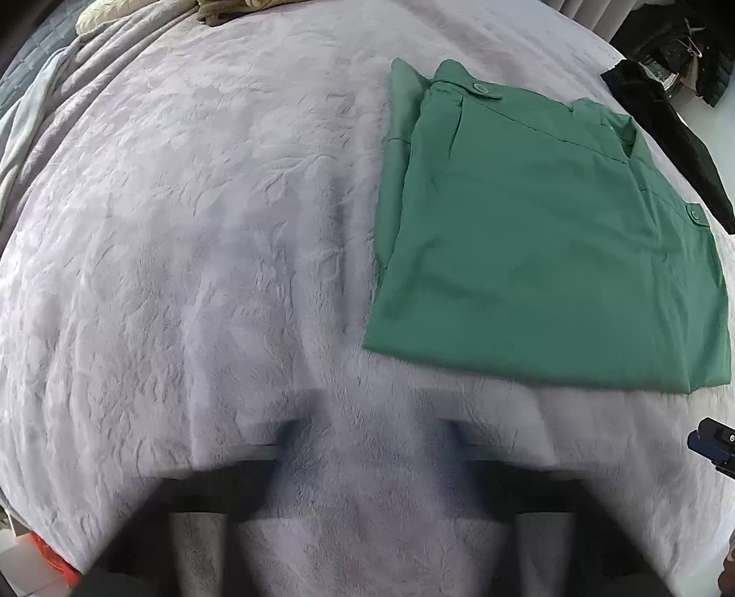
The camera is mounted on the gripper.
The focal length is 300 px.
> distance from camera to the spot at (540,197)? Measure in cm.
21.9
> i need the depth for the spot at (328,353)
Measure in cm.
20.9
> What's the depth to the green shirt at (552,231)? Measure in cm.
20.7
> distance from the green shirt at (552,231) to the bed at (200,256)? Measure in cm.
30.0
